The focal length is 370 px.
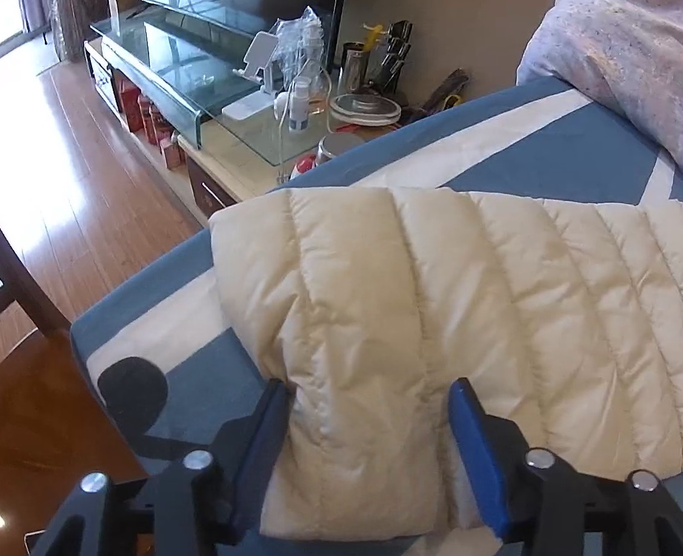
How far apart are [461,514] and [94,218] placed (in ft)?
4.70

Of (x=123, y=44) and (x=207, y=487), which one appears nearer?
(x=207, y=487)

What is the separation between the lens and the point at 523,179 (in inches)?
8.31

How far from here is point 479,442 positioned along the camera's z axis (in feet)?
0.27

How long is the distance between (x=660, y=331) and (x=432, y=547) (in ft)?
0.52

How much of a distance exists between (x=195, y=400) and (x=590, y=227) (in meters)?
0.21

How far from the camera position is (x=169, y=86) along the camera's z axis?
76.3 cm

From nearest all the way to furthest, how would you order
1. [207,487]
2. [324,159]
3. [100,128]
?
[207,487] < [324,159] < [100,128]

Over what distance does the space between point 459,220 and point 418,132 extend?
0.10m

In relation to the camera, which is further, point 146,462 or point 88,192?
point 88,192

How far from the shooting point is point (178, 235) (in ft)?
3.64

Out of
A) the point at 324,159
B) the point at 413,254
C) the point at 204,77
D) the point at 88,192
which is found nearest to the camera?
the point at 413,254

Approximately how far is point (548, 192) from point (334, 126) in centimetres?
52.1

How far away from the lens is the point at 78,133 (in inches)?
55.78

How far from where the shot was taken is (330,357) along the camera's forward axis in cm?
11.4

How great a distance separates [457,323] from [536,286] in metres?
0.05

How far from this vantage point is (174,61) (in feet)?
2.85

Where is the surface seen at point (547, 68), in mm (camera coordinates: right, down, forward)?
(245, -262, 354)

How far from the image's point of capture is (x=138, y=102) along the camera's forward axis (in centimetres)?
101.7

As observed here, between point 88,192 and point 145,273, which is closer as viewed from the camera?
point 145,273

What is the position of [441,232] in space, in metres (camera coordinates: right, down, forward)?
(0.040, -0.018, 0.145)

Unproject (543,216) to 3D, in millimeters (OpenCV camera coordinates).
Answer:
(104, -33, 171)

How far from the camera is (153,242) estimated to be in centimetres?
109.1
